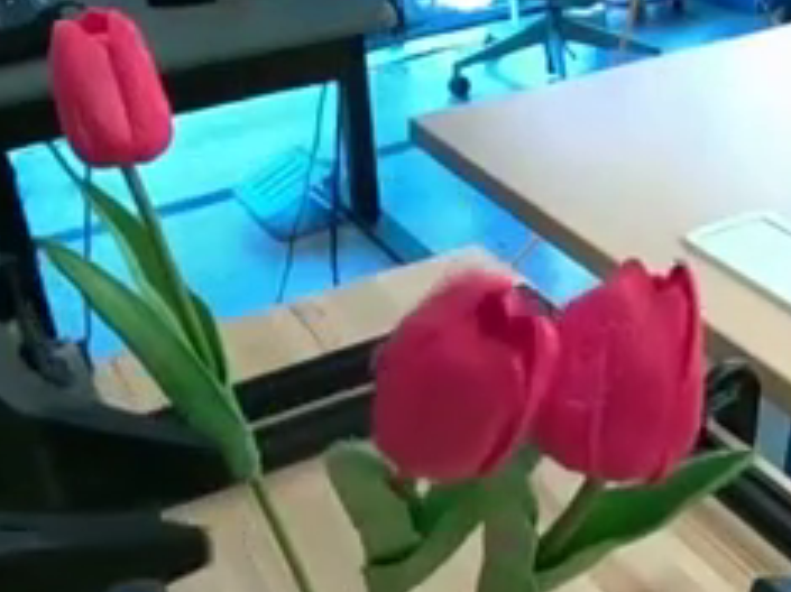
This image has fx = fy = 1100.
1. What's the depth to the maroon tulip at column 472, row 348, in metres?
0.204m
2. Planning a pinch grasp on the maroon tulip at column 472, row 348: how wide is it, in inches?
1.7in
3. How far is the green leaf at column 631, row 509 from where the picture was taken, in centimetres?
25.4cm
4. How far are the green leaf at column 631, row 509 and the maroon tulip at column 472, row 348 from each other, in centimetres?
7.3cm
